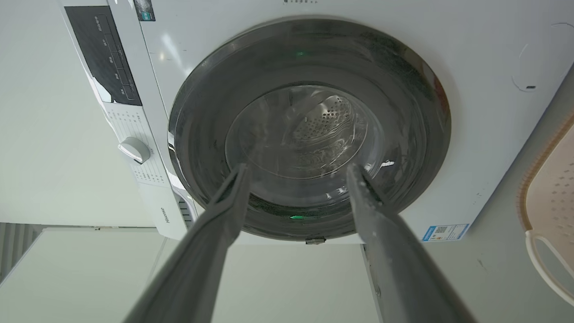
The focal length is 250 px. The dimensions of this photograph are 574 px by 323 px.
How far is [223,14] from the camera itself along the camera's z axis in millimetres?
341

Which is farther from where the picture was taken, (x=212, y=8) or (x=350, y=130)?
(x=350, y=130)

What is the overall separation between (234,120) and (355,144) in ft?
0.84

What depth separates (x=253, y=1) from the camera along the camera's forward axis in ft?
1.08

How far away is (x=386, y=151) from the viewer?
0.47 meters

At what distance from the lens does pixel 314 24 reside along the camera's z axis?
1.058 feet

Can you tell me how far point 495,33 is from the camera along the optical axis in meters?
0.36

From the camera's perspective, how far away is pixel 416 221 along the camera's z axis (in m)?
0.61

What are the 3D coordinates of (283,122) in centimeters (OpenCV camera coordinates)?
(-0.8, -7.8, 48.7)

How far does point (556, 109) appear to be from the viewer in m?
0.42

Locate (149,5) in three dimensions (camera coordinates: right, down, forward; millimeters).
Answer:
(-200, -226, 347)

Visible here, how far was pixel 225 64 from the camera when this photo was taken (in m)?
0.34

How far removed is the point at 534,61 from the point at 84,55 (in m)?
0.79

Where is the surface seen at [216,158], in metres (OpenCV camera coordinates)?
(-0.132, -0.007, 0.460)

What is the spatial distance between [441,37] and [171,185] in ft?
1.93

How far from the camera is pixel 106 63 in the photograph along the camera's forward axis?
42.7 cm

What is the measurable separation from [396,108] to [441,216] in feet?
1.23

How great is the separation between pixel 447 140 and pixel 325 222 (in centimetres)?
31.1

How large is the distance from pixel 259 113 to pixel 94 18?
30.2 cm

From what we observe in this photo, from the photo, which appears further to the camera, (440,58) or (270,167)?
(270,167)
